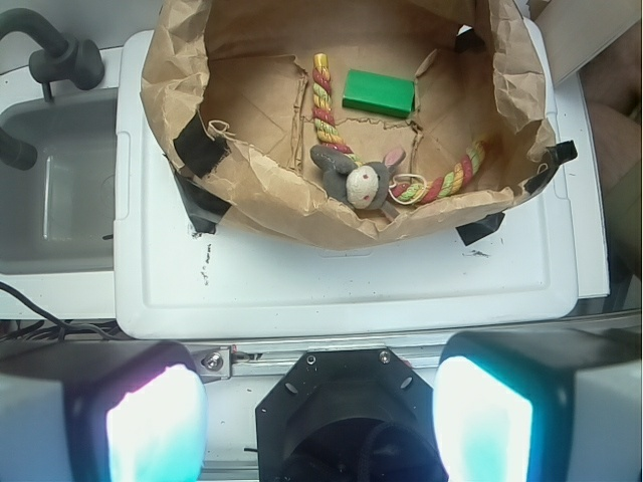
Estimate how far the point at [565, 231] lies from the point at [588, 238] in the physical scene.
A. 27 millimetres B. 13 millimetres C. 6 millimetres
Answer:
A. 27 millimetres
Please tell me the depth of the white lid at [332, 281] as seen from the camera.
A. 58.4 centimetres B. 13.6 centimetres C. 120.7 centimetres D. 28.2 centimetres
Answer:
D. 28.2 centimetres
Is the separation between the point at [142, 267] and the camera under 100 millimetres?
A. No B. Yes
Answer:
A. No
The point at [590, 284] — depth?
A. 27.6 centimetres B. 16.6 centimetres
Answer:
A. 27.6 centimetres
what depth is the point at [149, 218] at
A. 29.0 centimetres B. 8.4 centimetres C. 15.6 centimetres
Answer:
A. 29.0 centimetres
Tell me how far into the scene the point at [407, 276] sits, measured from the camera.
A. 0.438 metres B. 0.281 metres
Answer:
B. 0.281 metres
